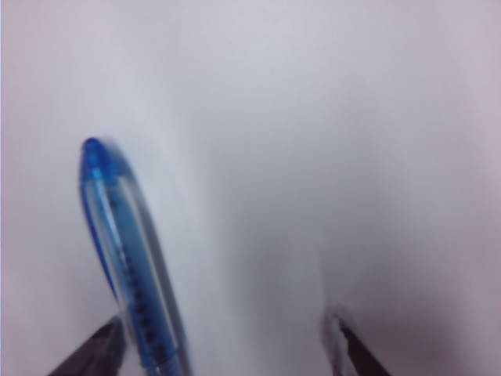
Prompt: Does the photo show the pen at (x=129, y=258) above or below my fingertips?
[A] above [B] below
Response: [A] above

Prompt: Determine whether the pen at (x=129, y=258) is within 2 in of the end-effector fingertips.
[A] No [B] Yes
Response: [B] Yes

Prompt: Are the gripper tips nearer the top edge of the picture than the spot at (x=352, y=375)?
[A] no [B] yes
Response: [B] yes

